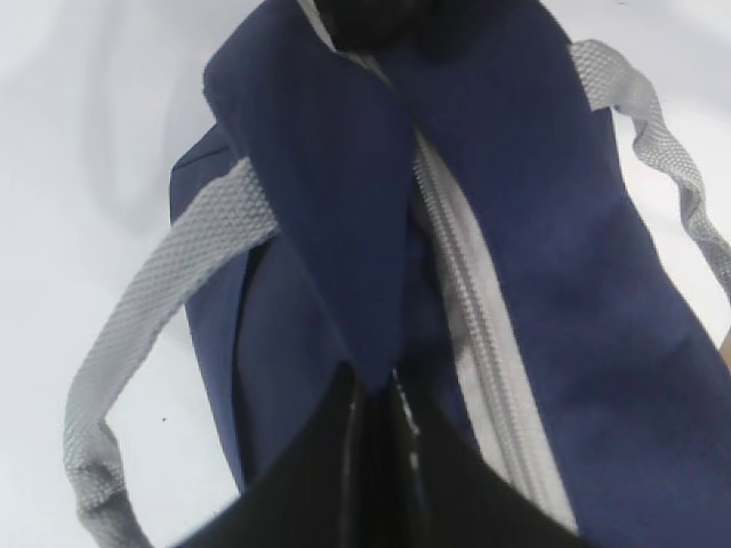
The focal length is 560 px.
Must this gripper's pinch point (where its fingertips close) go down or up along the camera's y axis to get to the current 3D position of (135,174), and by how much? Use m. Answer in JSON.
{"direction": "up", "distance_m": 0.080}

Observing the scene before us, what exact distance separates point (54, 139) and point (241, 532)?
0.333 meters

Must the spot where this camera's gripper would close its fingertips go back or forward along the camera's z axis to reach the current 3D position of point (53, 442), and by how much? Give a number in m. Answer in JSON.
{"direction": "forward", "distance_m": 0.186}

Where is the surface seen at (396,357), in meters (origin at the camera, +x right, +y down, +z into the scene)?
(0.006, 0.021, 0.114)

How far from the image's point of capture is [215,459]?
0.314 metres

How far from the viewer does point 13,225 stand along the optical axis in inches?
12.67

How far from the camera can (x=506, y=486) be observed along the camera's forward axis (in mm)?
74

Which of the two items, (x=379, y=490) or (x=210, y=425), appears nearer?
(x=379, y=490)

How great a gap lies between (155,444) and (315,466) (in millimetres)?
268

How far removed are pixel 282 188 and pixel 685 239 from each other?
0.343 meters

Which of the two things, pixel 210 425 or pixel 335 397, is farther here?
pixel 210 425

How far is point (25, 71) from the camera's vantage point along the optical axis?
0.334 m

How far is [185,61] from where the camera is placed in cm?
34.6

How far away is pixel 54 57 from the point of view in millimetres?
337

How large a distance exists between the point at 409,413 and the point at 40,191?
1.019ft

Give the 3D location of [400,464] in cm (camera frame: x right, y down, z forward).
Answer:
(0.5, 3.2, 8.6)

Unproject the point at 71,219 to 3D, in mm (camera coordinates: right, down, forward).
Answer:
(-169, -21, 326)

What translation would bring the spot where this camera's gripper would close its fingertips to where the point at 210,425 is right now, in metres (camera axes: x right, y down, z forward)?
(-0.089, 0.063, 0.196)

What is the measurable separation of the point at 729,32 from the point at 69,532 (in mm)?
531

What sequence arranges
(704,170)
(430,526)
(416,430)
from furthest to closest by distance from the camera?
(704,170), (416,430), (430,526)

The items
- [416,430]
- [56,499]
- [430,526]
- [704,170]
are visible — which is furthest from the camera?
[704,170]

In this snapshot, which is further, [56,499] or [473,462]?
[56,499]

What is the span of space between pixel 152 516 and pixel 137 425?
4.9 centimetres

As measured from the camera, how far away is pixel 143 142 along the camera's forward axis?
33.7 centimetres

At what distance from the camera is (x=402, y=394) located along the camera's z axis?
9.9 cm

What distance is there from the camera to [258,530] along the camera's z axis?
63 millimetres

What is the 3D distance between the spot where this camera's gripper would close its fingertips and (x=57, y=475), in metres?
0.263
